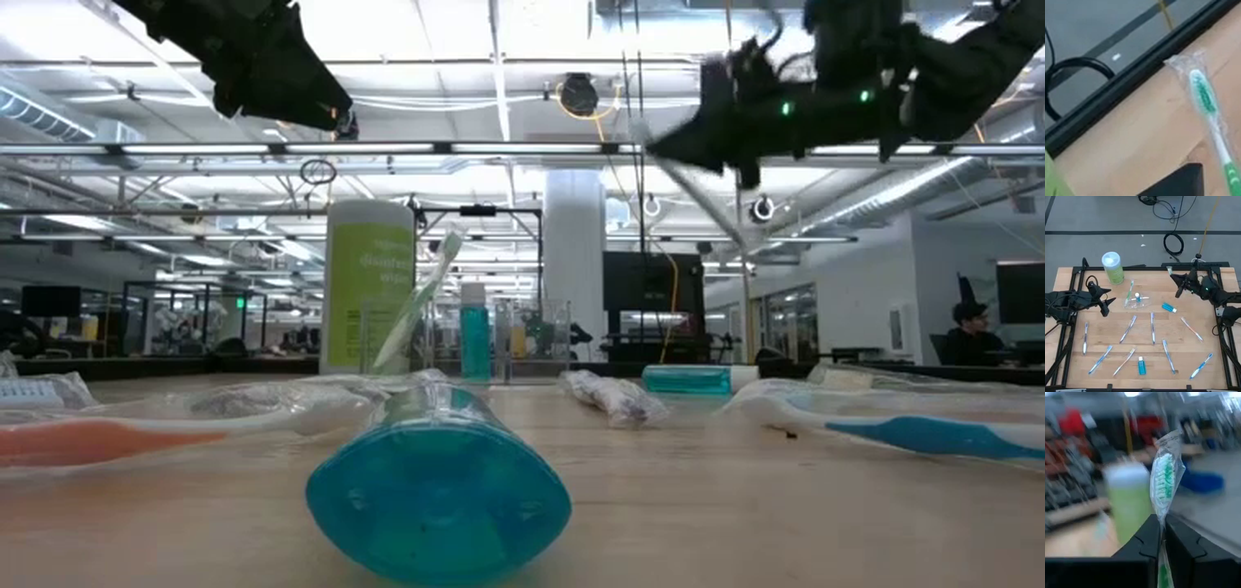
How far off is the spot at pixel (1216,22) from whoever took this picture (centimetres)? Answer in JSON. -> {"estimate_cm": 56.2}
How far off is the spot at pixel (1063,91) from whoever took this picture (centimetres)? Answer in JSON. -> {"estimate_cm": 179.6}
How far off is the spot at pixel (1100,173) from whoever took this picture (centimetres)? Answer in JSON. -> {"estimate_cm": 42.0}
